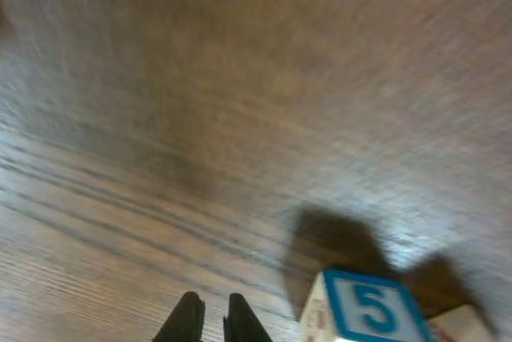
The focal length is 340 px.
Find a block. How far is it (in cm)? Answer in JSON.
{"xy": [366, 334], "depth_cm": 9.4}
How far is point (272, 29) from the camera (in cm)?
8.6
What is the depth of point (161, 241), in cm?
12.0
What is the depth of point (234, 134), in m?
0.099
